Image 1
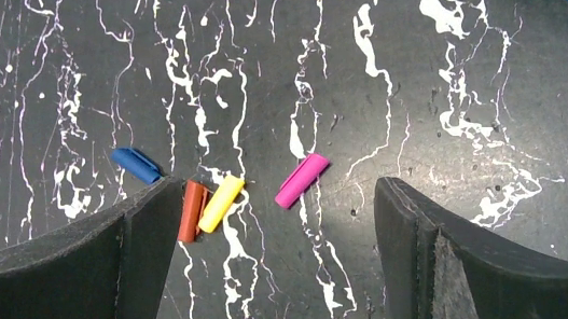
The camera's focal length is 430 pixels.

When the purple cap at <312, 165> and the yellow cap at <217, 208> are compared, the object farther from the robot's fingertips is the yellow cap.
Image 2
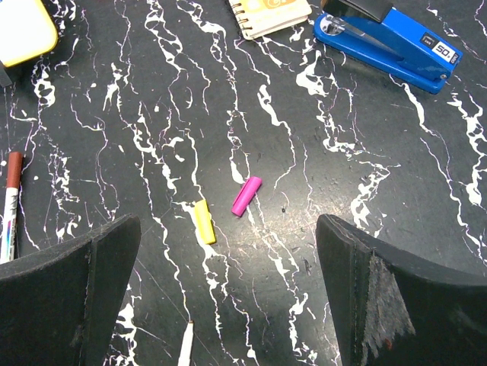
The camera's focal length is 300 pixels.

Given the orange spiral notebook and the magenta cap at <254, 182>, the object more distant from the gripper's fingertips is the orange spiral notebook.
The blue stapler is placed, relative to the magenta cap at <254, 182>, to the right in this shot.
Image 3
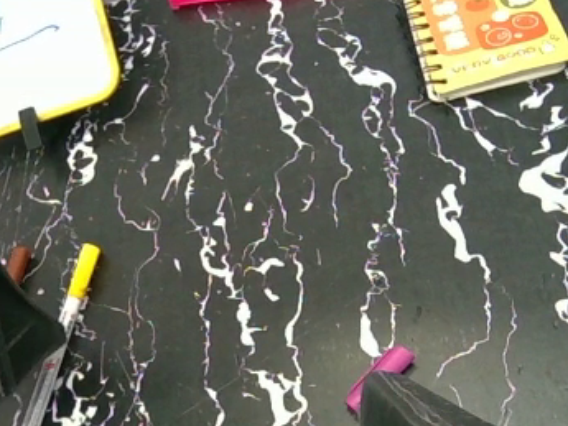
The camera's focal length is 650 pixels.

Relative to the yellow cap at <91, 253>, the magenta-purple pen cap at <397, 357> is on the right in the image.
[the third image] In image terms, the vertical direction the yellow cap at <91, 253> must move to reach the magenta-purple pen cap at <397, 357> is down.
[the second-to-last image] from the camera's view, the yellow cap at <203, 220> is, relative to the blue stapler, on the left.
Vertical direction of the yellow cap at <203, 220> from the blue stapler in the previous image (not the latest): down
